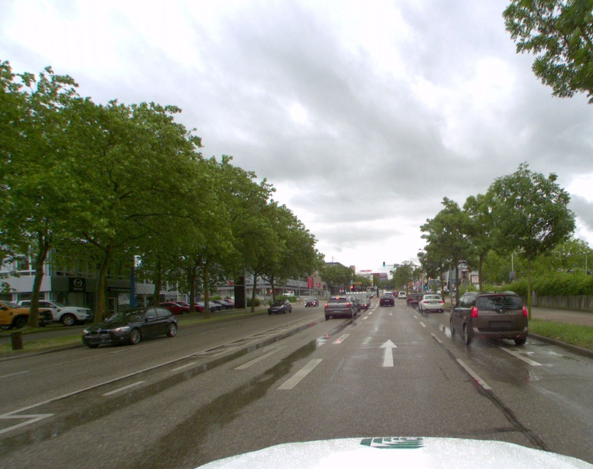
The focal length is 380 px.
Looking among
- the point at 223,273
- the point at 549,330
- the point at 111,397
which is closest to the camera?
the point at 111,397

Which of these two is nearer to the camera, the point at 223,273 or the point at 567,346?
the point at 567,346

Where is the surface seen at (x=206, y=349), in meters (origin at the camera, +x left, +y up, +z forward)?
(2.66, -3.53, 12.40)

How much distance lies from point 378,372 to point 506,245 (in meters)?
11.1

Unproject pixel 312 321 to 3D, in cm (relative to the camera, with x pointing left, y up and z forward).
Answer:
(-103, -523, 2346)

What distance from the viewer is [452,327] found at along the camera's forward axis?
12941 mm

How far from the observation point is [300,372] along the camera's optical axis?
7571 mm

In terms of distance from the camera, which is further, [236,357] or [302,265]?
[302,265]

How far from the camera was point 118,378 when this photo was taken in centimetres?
839

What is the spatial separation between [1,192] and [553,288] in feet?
98.3

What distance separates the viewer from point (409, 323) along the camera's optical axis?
18.6 metres

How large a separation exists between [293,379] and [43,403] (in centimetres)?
368

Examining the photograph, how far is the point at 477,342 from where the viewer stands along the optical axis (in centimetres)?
943

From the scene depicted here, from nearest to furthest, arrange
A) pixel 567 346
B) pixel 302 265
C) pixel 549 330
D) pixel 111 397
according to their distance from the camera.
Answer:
pixel 111 397, pixel 567 346, pixel 549 330, pixel 302 265

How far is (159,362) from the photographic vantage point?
33.6 feet

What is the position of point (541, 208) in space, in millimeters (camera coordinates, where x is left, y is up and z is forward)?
(-9587, 1134, 13596)

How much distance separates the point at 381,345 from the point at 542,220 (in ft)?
27.2

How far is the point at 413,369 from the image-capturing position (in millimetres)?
7118

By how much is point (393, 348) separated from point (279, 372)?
3.87 m

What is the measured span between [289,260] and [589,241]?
2236 inches

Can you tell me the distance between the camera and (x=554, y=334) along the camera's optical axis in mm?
10126

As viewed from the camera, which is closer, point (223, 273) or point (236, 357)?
point (236, 357)

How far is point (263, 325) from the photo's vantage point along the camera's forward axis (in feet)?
72.6
